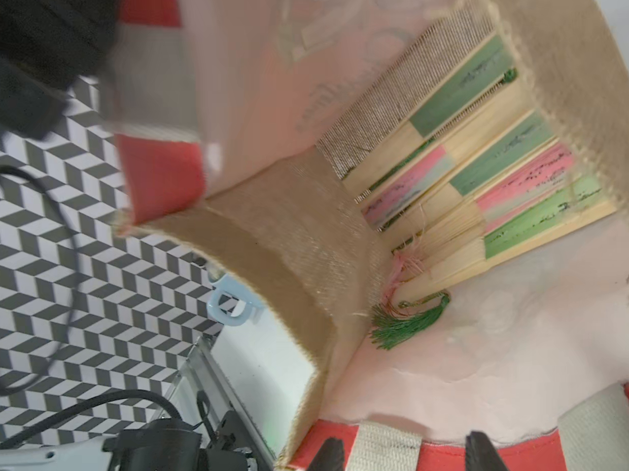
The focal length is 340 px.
**Question:** Operator question: is the green tassel at 393,329 on the right of the gripper?
[A] Yes [B] No
**Answer:** A

**Question:** How much approach distance remains between the fingertips and the green tassel at 393,329?
[A] 20.2 cm [B] 10.3 cm [C] 5.3 cm
**Answer:** A

